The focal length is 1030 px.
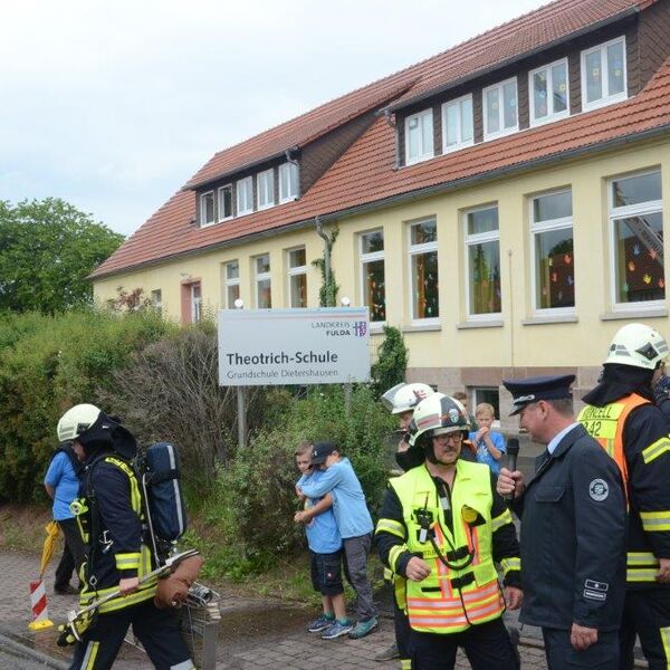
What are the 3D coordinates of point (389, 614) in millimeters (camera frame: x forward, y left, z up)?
(8719, -458, -2367)

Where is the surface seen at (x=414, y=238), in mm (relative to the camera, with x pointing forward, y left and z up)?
(21828, -1691, 2046)

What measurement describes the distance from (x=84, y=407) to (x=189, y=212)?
28483 mm

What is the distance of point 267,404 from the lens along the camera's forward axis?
13312 mm

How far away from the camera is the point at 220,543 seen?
465 inches

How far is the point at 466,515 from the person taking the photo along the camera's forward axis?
4758 millimetres

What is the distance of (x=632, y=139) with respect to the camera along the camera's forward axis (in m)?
16.0

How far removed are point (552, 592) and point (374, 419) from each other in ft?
20.0

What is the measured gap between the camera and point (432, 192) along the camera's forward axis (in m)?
20.5

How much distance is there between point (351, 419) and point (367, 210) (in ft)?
41.9

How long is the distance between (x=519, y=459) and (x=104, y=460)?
10.8 metres

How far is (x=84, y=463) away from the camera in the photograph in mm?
6098

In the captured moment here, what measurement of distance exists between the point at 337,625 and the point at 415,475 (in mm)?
3769

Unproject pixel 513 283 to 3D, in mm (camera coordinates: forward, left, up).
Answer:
(18719, -3235, 943)

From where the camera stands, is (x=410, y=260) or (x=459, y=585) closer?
(x=459, y=585)

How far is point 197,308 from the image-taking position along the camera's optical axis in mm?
30859

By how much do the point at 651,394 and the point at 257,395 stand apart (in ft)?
28.2

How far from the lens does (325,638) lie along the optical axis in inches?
323

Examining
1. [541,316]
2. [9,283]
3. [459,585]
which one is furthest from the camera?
[9,283]

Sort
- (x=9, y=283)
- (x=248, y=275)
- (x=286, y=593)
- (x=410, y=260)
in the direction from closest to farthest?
(x=286, y=593)
(x=410, y=260)
(x=248, y=275)
(x=9, y=283)

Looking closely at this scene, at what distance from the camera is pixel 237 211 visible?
29.4m

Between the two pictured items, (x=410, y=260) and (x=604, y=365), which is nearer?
(x=604, y=365)

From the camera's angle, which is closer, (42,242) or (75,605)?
(75,605)
